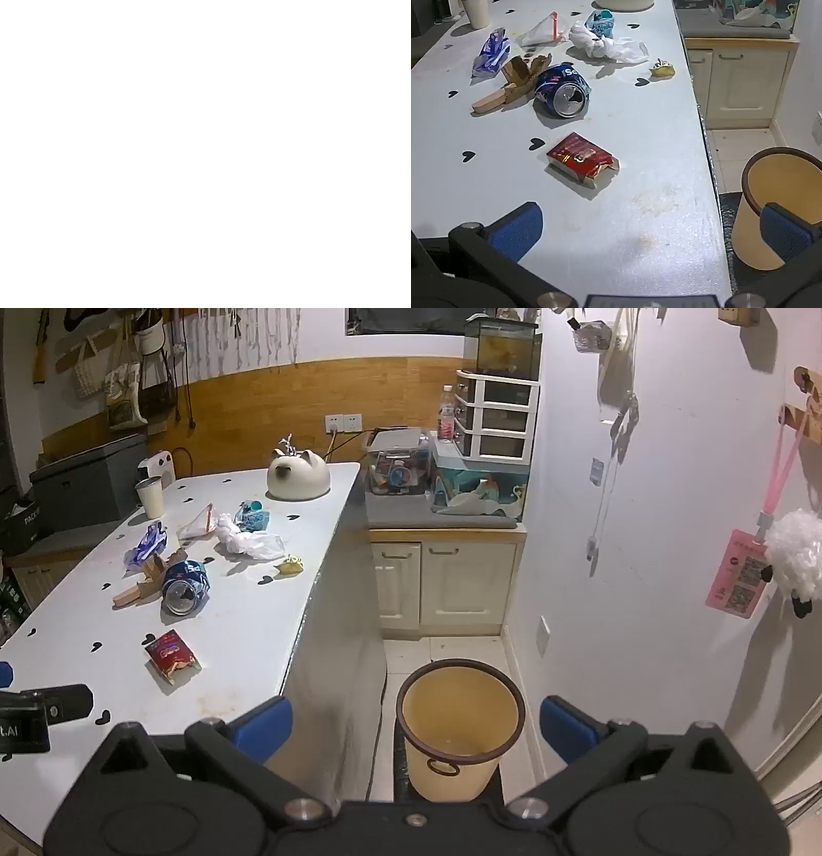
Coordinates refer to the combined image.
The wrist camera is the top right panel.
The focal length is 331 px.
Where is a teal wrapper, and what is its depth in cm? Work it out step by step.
Location: (601, 23)
Edges: (585, 21), (614, 24)
Size in pixels = sqrt((614 - 585)^2 + (24 - 21)^2) = 29 px
Actual size ≈ 6.3 cm
Depth = focal length * actual size / size in pixels = 331 * 6.3 / 29 = 71.9 cm
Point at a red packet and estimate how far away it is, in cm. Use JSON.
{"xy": [581, 160], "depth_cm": 41.4}
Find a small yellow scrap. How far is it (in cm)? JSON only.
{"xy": [662, 70], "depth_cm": 60.4}
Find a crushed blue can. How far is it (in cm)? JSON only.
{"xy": [562, 89], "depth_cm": 49.5}
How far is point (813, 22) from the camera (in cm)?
110.0
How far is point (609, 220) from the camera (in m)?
0.38
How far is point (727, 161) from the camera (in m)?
1.45
